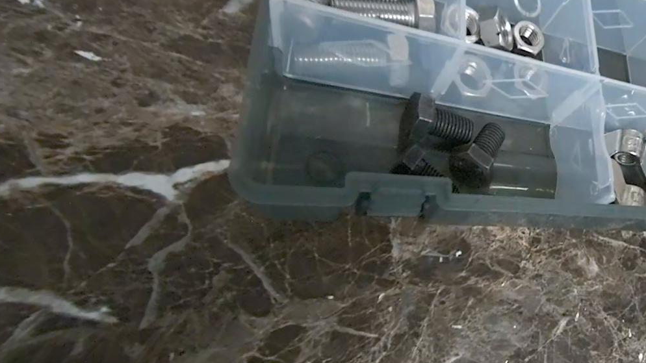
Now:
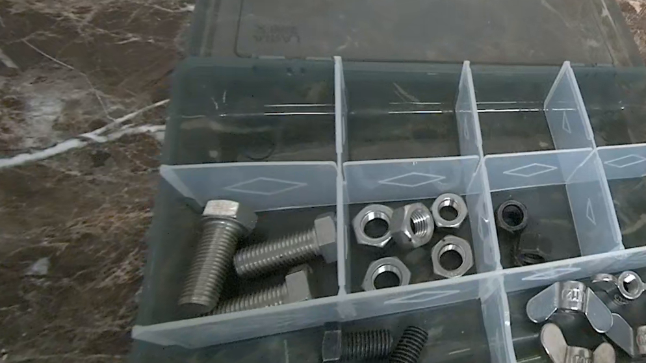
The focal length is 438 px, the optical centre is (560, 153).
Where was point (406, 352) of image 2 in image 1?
[489, 140]
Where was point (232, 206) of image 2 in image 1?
out of view
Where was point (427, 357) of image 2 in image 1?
[499, 159]
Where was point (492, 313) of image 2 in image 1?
[573, 126]
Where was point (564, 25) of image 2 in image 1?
out of view
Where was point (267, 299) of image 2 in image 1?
[364, 48]
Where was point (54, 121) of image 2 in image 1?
out of view
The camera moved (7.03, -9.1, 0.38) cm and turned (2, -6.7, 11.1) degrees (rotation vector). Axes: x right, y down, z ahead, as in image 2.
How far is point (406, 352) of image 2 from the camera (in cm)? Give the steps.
Match in image 1: (489, 140)
Lens distortion: small, but non-square pixels can throw off triangulation
Estimated depth ≈ 22.9 cm
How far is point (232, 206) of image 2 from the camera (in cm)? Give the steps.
Match in image 1: out of view, so can't triangulate
Estimated depth ≈ 22.3 cm
